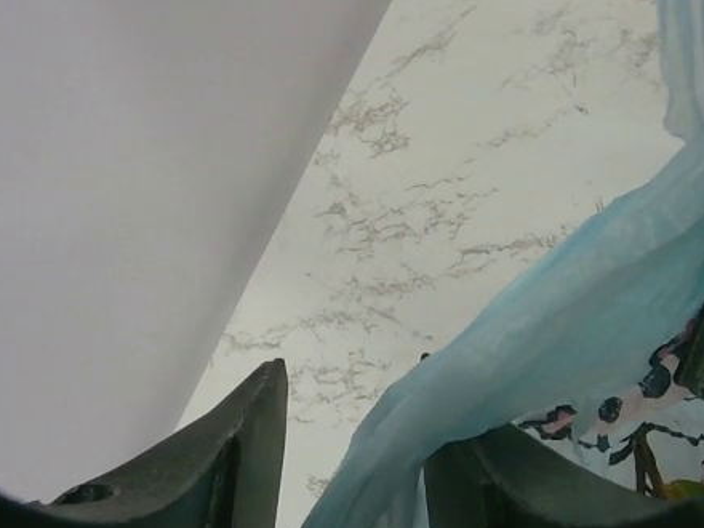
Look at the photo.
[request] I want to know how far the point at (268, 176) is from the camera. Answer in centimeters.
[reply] Roughly 68.9 cm
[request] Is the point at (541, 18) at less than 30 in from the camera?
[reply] Yes
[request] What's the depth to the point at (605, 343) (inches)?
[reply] Roughly 4.0 in
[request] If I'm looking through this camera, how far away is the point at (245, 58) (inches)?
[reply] Roughly 25.1 in
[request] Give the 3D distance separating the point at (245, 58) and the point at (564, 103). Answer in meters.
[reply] Roughly 0.322 m
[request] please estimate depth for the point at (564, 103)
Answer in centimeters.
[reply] Roughly 48.1 cm
